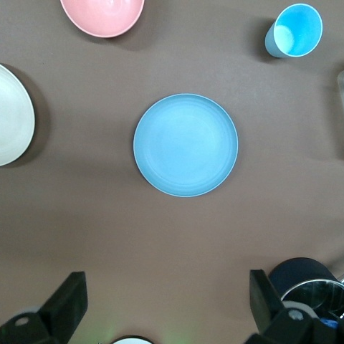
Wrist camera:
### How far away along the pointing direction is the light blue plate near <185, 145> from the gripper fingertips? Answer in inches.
Approx. 15.6 in.

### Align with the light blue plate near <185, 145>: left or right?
Easy: right.

